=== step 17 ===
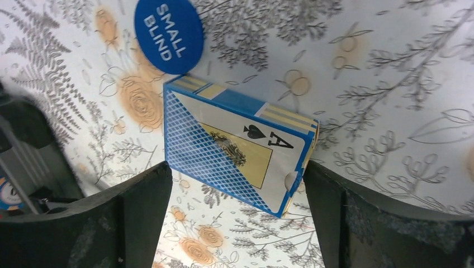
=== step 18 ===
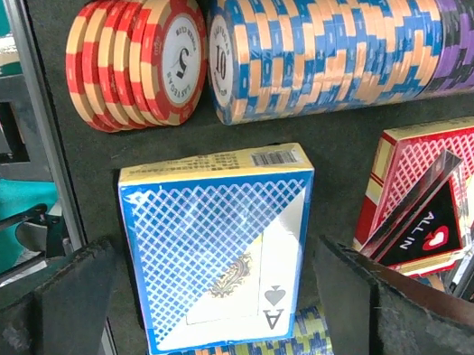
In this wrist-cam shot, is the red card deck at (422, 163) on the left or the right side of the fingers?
right
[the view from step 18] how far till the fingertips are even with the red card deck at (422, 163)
3.1cm
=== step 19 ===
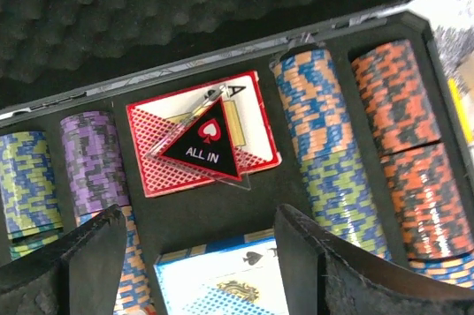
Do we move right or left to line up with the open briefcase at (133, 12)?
left
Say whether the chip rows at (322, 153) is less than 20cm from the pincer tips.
yes
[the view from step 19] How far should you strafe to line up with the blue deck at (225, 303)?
1.6cm to the right
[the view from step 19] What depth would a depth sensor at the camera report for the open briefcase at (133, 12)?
23.8cm
